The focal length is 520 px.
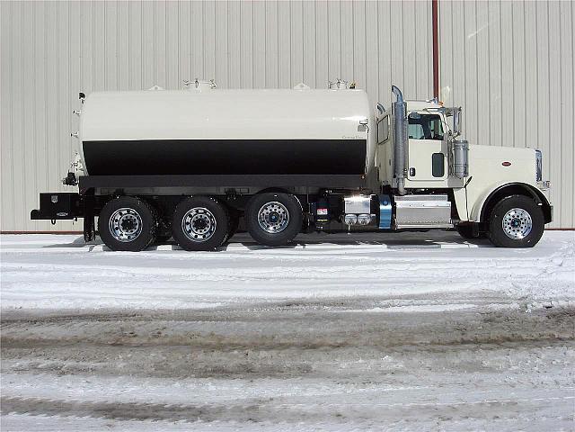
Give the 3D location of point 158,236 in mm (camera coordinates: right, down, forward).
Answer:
(-2837, 445, 11367)

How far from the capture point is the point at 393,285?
23.5 feet

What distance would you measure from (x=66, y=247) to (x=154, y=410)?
8758 millimetres

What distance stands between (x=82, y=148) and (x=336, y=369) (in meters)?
8.01

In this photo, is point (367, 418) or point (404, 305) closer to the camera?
point (367, 418)

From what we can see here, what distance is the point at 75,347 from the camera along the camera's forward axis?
476 centimetres

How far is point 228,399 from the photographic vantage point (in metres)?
3.66

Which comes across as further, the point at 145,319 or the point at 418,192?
the point at 418,192

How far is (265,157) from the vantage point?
10.3 metres

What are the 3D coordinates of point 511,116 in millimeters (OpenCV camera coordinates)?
(5977, -2647, 13773)

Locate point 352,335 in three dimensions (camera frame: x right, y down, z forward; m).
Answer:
(0.64, 1.16, 5.04)

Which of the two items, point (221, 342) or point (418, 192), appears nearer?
point (221, 342)

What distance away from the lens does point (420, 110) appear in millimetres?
10648

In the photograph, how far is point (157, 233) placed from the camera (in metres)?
11.0

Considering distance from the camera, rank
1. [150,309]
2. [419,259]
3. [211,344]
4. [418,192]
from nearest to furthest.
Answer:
1. [211,344]
2. [150,309]
3. [419,259]
4. [418,192]

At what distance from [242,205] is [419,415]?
7.81m

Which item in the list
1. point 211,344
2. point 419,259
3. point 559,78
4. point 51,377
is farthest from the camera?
point 559,78

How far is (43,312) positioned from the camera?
5977mm

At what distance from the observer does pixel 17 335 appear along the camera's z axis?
5160mm

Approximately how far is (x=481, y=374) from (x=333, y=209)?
23.0 feet

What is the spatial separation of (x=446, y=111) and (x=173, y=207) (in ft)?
19.7

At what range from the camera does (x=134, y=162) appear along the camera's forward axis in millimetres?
10375

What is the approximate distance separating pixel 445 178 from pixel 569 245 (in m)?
2.98
